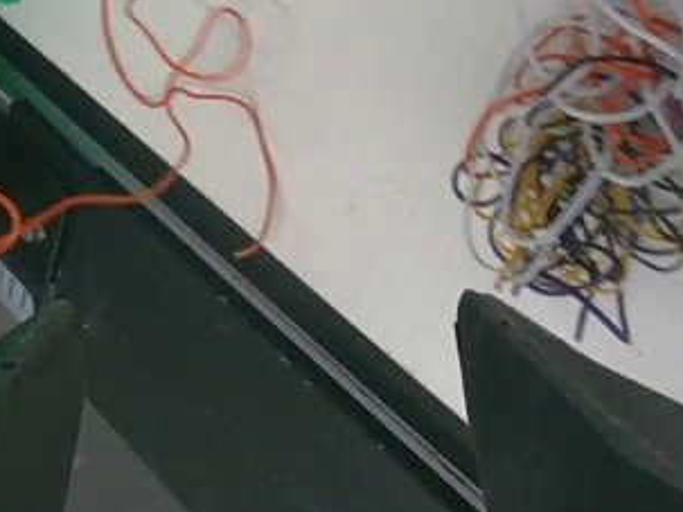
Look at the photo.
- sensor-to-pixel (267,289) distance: 382 millimeters
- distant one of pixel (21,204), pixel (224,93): pixel (21,204)
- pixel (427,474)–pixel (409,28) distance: 175 millimeters
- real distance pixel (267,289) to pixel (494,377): 256 millimeters
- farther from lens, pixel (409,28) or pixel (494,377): pixel (409,28)
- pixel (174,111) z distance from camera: 380 millimeters
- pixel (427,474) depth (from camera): 358 millimeters
